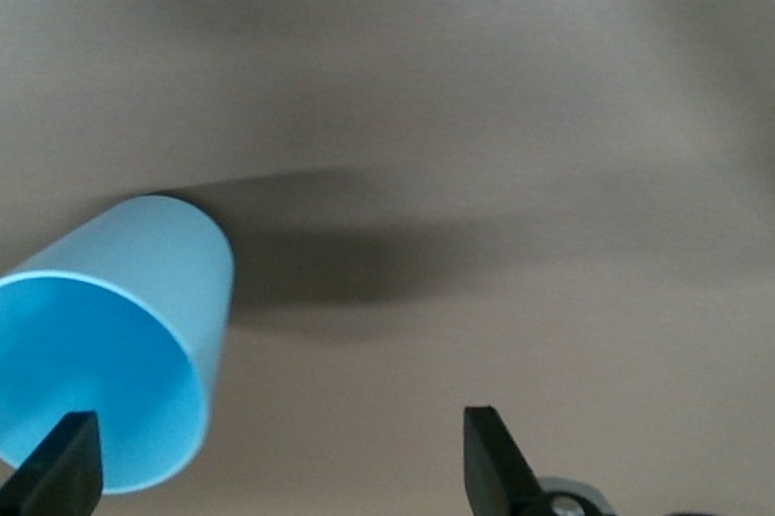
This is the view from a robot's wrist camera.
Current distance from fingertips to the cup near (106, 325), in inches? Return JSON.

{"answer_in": 4.1}

